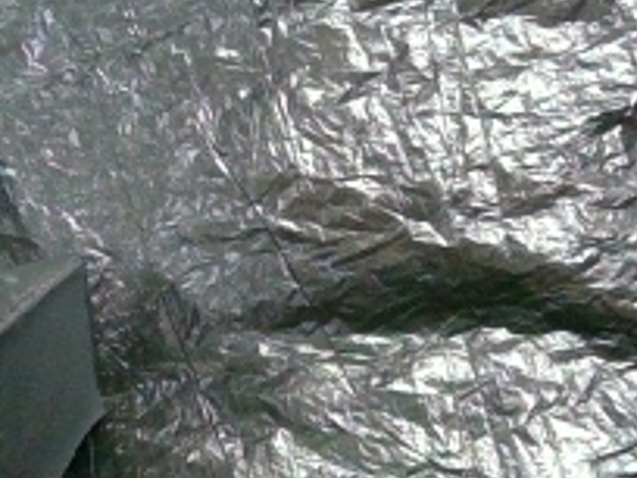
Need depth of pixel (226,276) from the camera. 106 mm
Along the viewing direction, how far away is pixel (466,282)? 104 mm
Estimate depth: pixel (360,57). 123 mm
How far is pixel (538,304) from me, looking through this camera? 102 mm
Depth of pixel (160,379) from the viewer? 97 mm
